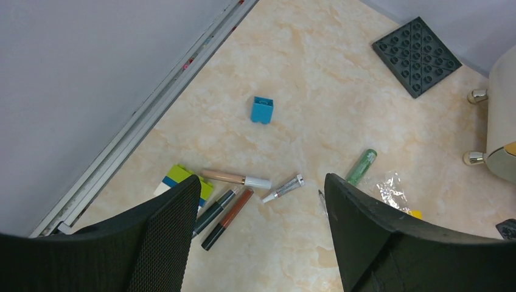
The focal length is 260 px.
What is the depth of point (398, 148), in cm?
44.6
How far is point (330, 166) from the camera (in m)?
0.421
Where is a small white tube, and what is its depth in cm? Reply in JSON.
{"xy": [296, 182], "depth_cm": 39.9}
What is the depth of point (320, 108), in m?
0.447
